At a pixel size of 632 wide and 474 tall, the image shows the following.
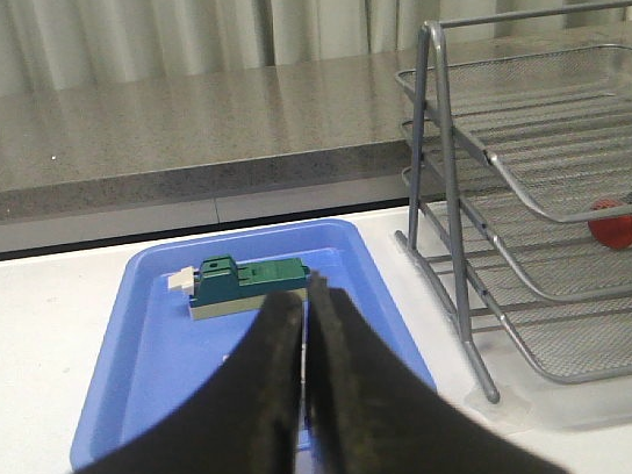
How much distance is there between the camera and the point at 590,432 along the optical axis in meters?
0.423

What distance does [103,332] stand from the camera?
1.909 ft

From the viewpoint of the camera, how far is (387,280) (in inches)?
24.24

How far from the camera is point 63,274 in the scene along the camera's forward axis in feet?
2.272

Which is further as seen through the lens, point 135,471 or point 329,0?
point 329,0

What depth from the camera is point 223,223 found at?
2.505 ft

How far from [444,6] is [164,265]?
94.2 centimetres

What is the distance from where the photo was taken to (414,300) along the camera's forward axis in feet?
1.912

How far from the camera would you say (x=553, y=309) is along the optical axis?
52.7cm

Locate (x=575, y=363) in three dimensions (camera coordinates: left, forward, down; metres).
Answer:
(-0.184, 0.420, 0.089)

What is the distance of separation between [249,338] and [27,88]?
4.539 feet

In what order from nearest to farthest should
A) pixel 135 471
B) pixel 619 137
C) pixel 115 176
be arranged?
pixel 135 471
pixel 619 137
pixel 115 176

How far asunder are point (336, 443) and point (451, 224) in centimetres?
40.7

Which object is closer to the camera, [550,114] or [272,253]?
[550,114]

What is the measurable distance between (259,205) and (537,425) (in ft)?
1.436

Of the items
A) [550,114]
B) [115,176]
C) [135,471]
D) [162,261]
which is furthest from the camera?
[115,176]

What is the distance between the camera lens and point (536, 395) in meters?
0.458

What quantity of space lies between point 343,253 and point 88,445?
334 mm

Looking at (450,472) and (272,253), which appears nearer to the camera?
(450,472)

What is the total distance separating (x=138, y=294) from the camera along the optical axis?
1.975ft

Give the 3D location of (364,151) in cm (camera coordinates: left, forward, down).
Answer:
(-6.2, 73.0, -11.0)

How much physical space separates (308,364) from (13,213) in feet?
2.337

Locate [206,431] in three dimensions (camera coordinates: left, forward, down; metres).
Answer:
(0.013, 0.071, 0.024)
